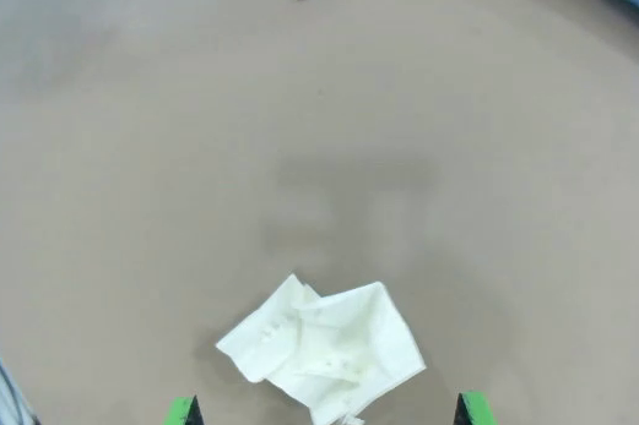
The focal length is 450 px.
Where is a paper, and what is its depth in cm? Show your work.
Position in the image: (340, 349)
Edges: (283, 390), (387, 294)
Apparent size = sqrt((387 - 283)^2 + (390 - 294)^2) = 142 px
Physical size ≈ 6.8 cm
Depth = focal length * physical size / apparent size = 450 * 6.8 / 142 = 21.5 cm
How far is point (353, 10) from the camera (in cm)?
21.8
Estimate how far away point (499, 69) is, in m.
0.21
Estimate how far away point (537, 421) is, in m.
0.23
